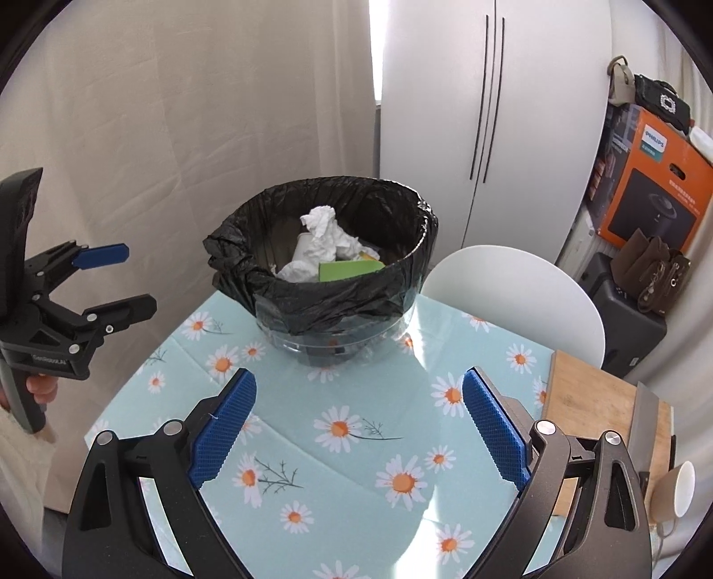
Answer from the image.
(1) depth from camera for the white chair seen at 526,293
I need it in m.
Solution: Maybe 0.437 meters.
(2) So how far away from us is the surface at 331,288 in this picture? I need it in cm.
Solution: About 22.6 centimeters from the camera.
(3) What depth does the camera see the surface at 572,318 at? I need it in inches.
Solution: The camera is 14.8 inches from the surface at 572,318.
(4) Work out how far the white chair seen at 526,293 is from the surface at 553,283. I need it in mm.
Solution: Around 57 millimeters.
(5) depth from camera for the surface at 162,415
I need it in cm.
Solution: 31.1 centimeters, roughly.
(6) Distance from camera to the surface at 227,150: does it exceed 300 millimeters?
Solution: Yes
